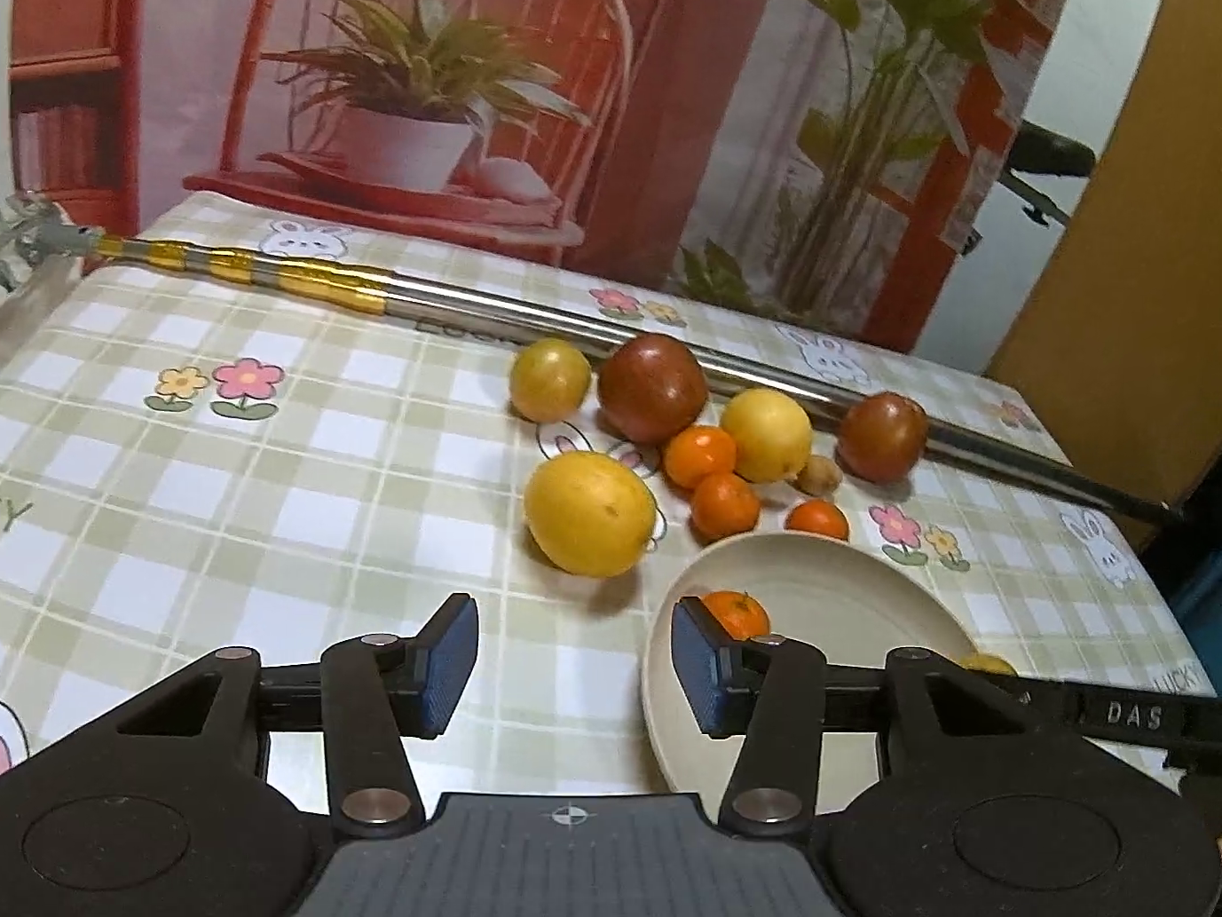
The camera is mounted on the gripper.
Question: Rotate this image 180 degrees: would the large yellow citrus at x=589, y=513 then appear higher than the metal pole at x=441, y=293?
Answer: Yes

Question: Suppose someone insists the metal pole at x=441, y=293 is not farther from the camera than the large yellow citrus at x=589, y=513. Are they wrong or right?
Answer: Wrong

